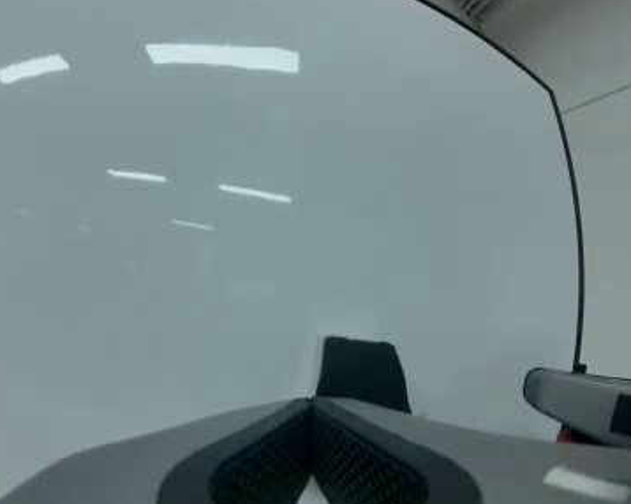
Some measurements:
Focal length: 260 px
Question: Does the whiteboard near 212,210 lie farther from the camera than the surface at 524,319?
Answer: Nope

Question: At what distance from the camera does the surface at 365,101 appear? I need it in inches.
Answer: Approximately 10.7 in.

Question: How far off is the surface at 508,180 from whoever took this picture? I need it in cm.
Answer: Approximately 31.7 cm.

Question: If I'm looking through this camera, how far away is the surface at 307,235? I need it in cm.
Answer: Its depth is about 22.6 cm.

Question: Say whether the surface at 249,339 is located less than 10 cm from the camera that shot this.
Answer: Nope

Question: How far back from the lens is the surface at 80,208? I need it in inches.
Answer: 7.1 in or so.

